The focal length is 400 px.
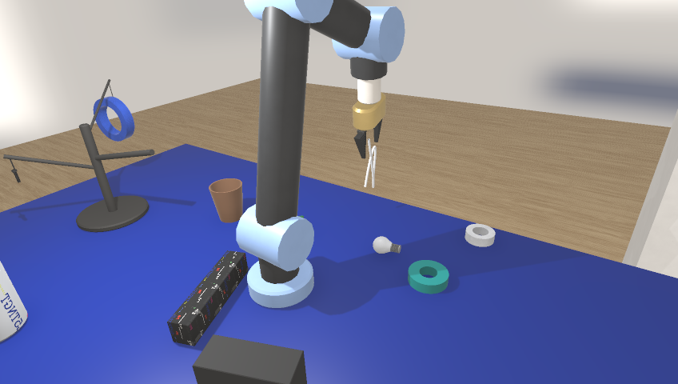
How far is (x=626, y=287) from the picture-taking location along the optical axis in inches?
27.17

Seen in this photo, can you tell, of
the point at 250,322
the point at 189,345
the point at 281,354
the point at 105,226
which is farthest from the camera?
the point at 105,226

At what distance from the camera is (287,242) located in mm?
625

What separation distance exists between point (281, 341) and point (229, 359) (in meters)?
0.151

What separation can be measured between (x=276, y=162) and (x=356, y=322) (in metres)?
0.284

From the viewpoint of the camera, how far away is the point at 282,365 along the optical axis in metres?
0.460

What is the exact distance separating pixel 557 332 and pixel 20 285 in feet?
3.092

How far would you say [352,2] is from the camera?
619mm

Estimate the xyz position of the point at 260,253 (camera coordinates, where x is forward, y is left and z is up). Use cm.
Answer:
(64.1, 12.6, -9.8)

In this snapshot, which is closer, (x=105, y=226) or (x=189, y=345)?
(x=189, y=345)

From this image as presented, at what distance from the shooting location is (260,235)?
633 mm

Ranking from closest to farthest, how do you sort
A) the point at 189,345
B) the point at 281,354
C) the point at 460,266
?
the point at 281,354 → the point at 189,345 → the point at 460,266

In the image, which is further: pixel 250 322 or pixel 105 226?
pixel 105 226

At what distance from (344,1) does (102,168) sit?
26.62 inches

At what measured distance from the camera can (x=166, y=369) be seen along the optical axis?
574 mm

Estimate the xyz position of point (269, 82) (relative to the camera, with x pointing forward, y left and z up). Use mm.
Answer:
(569, 98, 155)

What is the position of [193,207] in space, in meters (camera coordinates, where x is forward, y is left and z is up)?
(0.996, 0.363, -0.039)

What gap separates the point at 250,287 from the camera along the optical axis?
2.225ft

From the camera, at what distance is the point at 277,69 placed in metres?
0.560

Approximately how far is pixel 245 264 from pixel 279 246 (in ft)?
0.564

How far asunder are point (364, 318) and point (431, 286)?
13.0 centimetres

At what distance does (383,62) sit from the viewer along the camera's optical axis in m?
0.710

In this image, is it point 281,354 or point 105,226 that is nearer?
point 281,354
